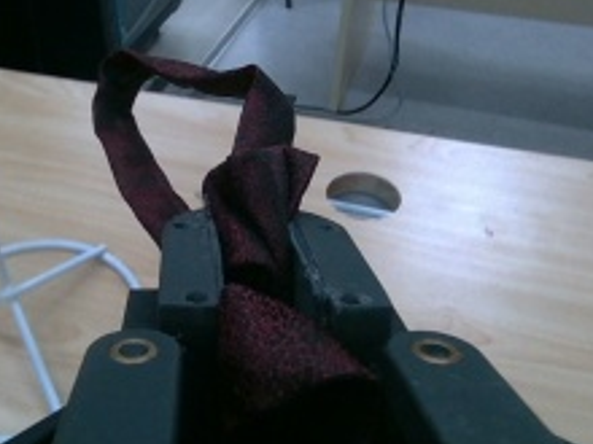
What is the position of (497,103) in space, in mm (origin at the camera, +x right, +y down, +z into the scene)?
(555, -334, 1764)

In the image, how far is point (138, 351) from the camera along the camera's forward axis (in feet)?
0.235

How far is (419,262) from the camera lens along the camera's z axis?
364 millimetres

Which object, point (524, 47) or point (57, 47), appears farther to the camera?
point (524, 47)

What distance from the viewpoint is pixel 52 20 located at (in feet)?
4.650

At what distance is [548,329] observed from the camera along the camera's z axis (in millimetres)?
334

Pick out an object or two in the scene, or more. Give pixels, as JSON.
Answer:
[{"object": "dark red tie", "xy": [246, 219]}]

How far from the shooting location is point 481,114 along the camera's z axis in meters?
1.723

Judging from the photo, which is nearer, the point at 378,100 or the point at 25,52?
the point at 25,52

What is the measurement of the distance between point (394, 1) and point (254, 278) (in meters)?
1.511

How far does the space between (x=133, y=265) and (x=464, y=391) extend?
30.1 centimetres

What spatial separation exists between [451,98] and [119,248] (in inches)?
61.54

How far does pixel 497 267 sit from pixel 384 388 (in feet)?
1.010

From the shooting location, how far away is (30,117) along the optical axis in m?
0.455

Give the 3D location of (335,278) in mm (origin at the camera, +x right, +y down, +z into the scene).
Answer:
(5, 8, 87)

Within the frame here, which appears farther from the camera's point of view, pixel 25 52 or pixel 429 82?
pixel 429 82

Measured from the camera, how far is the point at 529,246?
38.0cm

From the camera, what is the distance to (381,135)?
0.461m
